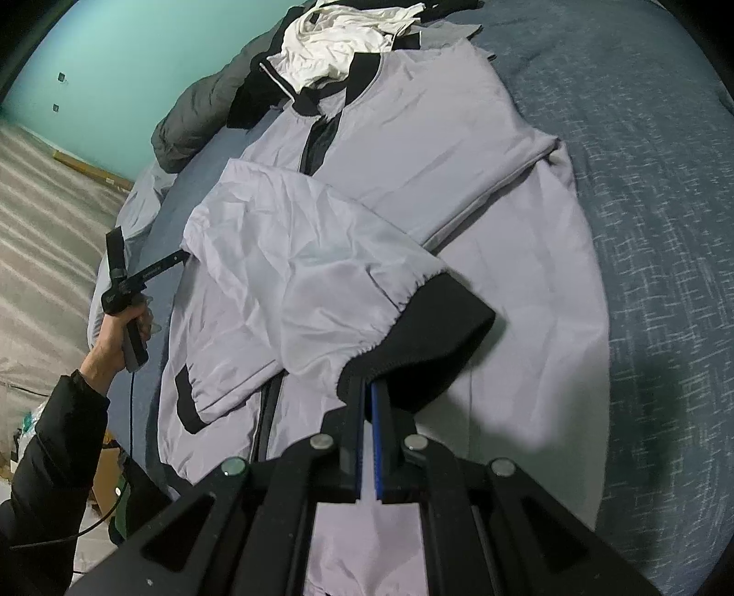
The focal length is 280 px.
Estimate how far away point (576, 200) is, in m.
0.136
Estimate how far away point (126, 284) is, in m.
0.284
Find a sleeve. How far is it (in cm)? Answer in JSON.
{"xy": [350, 305], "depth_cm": 17.6}
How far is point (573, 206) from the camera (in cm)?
13.3
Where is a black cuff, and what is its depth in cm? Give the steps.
Pixel: (444, 321)
Endpoints: (390, 329), (449, 385)
Size in the image = √((449 − 390)² + (385 − 329)²) = 81 px
Real size ≈ 4.4 cm
Depth = focal length × real size ÷ size in the image = 280 × 4.4 ÷ 81 = 15.2 cm
